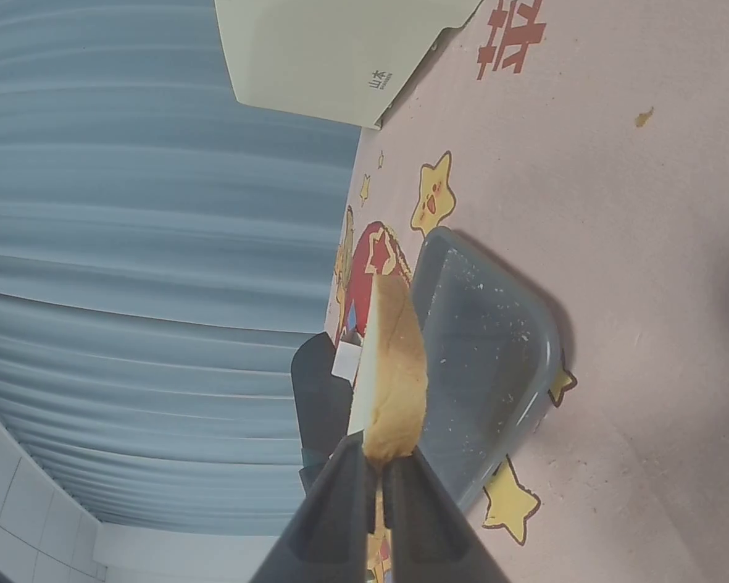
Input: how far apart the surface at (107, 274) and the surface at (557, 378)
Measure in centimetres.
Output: 124.0 centimetres
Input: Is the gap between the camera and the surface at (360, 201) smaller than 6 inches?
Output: no
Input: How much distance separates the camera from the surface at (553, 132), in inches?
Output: 3.7 inches
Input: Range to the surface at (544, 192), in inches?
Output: 4.0 inches
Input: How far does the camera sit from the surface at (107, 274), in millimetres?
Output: 912 millimetres
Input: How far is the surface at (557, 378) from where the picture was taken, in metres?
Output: 0.093 metres
